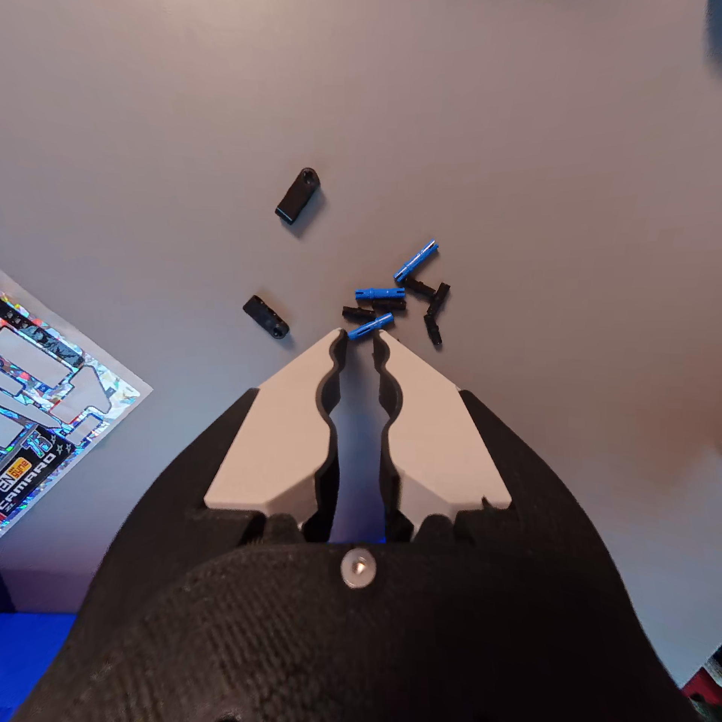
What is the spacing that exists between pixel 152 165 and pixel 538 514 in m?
0.178

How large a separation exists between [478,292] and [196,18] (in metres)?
0.154

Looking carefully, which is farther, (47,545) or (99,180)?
(47,545)

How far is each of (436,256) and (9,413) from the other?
235mm

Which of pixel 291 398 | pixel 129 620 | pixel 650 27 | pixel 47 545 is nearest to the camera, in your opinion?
pixel 129 620

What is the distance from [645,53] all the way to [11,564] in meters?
0.437

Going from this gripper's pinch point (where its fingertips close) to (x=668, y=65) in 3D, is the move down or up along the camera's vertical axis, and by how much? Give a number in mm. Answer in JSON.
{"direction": "up", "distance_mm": 102}

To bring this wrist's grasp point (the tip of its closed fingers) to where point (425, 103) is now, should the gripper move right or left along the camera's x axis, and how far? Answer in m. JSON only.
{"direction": "right", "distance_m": 0.026}

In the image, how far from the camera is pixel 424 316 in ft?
0.493

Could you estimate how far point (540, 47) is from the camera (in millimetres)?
116

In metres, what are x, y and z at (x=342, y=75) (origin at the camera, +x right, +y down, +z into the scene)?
(-0.007, -0.110, 0.117)

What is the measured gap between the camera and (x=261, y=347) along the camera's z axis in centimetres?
15.6

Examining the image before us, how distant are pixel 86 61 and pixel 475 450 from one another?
19.0cm

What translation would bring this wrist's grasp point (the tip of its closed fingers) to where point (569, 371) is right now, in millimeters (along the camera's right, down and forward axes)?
(116, 20, 16)

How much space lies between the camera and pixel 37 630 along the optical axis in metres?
0.209

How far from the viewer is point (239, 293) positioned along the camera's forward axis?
146 millimetres

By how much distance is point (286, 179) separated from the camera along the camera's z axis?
0.129m

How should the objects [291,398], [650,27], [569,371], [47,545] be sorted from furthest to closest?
[47,545], [569,371], [650,27], [291,398]

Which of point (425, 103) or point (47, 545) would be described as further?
point (47, 545)

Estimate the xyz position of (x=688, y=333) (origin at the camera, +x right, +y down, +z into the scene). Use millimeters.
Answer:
(175, -15, 162)

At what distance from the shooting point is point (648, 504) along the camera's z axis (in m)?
0.207

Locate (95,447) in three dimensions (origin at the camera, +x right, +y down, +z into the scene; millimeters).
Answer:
(-152, 50, 173)

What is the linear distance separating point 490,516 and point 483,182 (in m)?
0.133

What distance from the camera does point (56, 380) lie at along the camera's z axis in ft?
0.511

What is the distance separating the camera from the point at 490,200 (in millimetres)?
135

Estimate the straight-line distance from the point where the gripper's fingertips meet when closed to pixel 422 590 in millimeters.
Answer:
117
